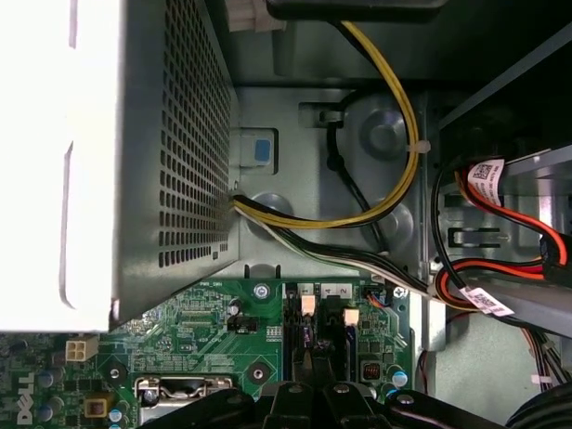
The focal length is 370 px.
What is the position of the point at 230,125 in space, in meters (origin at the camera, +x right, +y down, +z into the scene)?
(-0.026, -0.042, 0.173)

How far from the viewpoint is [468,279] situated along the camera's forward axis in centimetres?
14.6

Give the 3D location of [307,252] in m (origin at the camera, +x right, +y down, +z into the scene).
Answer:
(0.011, 0.020, 0.191)

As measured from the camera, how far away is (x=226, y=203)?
0.527ft

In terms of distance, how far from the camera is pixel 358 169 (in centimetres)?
21.0

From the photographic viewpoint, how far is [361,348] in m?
0.193

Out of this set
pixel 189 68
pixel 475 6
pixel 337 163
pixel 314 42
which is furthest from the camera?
pixel 337 163

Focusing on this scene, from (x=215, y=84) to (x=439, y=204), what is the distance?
0.137 meters

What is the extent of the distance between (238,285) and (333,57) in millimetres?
124

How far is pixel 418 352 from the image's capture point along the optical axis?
0.666 ft

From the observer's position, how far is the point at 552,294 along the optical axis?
118 mm

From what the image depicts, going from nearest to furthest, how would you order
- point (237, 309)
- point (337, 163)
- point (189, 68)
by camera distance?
point (189, 68)
point (237, 309)
point (337, 163)

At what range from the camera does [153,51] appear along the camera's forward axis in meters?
0.071

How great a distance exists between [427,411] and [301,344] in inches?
3.94

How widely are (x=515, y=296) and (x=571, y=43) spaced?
0.267 ft

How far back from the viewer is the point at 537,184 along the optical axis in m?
0.161

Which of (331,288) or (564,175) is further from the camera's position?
(331,288)

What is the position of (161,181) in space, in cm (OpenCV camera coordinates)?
(-2.6, -0.7, 7.8)

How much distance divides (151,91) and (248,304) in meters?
0.144

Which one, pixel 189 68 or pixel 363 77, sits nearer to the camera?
pixel 189 68

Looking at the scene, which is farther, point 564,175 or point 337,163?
point 337,163

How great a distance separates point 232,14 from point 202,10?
1.2 centimetres

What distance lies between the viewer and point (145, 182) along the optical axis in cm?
6.7
